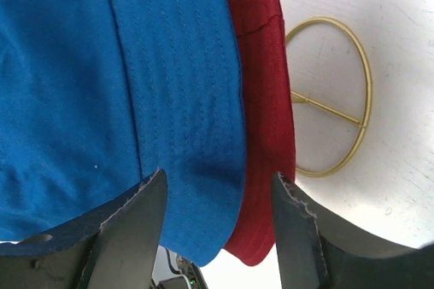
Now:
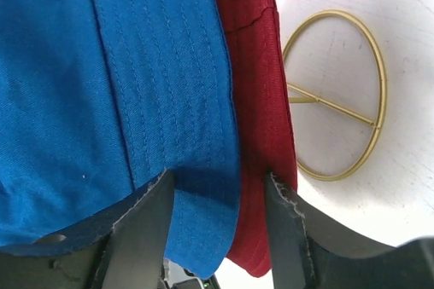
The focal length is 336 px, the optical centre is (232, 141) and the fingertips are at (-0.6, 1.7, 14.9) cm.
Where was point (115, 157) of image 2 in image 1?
[127, 149]
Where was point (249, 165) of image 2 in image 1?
[254, 159]
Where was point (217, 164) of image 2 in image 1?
[224, 157]
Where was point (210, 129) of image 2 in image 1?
[219, 124]
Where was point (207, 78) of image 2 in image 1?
[218, 77]
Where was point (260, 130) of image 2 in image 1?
[266, 126]
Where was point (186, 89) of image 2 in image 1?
[198, 88]
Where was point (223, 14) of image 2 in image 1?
[234, 19]
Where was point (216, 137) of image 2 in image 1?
[224, 132]
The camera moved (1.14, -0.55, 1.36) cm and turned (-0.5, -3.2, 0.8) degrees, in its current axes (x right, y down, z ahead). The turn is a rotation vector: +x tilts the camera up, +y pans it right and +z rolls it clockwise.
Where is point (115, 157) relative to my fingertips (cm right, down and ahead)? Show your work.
Match in image 1: (127, 149)
Lens distortion: small
With the camera's turn undone = (127, 149) rotated by (0.5, 3.2, -0.8) degrees = (147, 147)
Parallax in x = 147 - 115 = 32 px
Pixels from centre = 147 - 232 = -85 px
Depth = (focal length * move right - pixels from centre * move ahead) / parallax = (336 * 1.14 - (-85) * 1.36) / 32 = (383.04 - (-115.6)) / 32 = 498.64 / 32 = 15.6 cm
Right of the camera = (x - centre x) * depth / focal length = (115 - 232) * 15.6 / 336 = -5.4 cm
Down from the camera = (y - centre y) * depth / focal length = (157 - 141) * 15.6 / 336 = 0.7 cm
Offset = (right, down, depth) - fingertips = (-5.4, 0.7, 15.6) - (-0.6, 1.7, 14.9) = (-4.8, -1.0, 0.7) cm
Would the fingertips close on that exact spot? maybe
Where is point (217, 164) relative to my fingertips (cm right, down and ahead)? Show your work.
Match in image 1: (224, 157)
Lens distortion: small
With the camera's turn undone = (224, 157) rotated by (0.5, 3.2, -0.8) degrees = (243, 154)
Parallax in x = 243 - 217 = 26 px
Pixels from centre = 243 - 232 = 11 px
Depth = (focal length * move right - pixels from centre * move ahead) / parallax = (336 * 1.14 - 11 * 1.36) / 26 = (383.04 - 14.96) / 26 = 368.08 / 26 = 14.2 cm
Right of the camera = (x - centre x) * depth / focal length = (217 - 232) * 14.2 / 336 = -0.6 cm
Down from the camera = (y - centre y) * depth / focal length = (164 - 141) * 14.2 / 336 = 1.0 cm
Offset = (right, down, depth) - fingertips = (-0.6, 1.0, 14.2) - (-0.6, 1.7, 14.9) = (0.0, -0.7, -0.7) cm
Would the fingertips close on that exact spot? maybe
